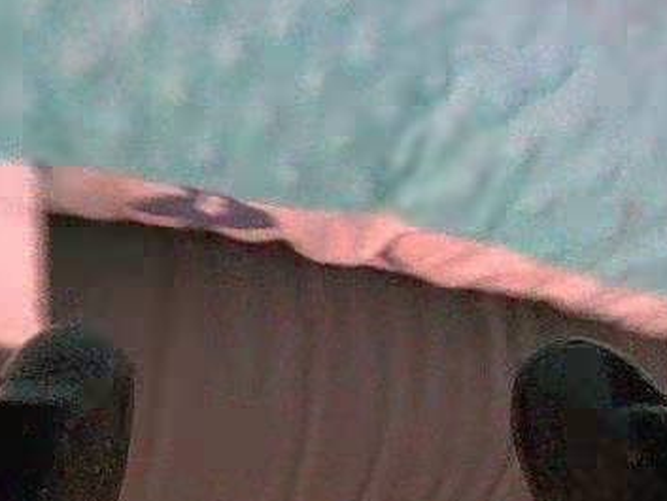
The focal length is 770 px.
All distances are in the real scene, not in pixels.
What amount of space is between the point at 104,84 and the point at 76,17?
0.016 meters

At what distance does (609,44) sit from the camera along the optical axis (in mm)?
242

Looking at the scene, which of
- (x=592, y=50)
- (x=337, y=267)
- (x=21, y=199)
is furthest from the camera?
(x=337, y=267)

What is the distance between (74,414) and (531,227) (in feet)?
0.622

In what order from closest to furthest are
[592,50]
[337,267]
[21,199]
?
1. [21,199]
2. [592,50]
3. [337,267]

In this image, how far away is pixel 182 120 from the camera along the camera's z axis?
0.631ft

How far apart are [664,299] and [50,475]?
0.254m

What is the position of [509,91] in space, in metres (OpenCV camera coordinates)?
(0.049, -0.044, 0.223)

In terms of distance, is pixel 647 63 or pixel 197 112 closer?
pixel 197 112

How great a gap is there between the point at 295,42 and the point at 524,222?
9.1 centimetres

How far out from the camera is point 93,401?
8.2cm

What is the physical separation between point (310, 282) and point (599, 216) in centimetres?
10.0

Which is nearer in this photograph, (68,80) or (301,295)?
(68,80)

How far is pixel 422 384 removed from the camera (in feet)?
0.944

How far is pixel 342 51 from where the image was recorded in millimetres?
202

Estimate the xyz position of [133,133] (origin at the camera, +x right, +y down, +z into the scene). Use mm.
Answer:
(-50, -29, 191)

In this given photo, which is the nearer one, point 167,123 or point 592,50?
point 167,123

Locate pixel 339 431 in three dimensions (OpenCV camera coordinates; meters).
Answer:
(0.002, 0.067, 0.276)

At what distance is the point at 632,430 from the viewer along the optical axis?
0.078 metres

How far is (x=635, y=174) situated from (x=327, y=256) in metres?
0.099

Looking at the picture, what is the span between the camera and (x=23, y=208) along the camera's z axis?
0.183 m

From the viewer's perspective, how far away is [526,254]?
0.820 feet

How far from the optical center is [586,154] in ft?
0.774
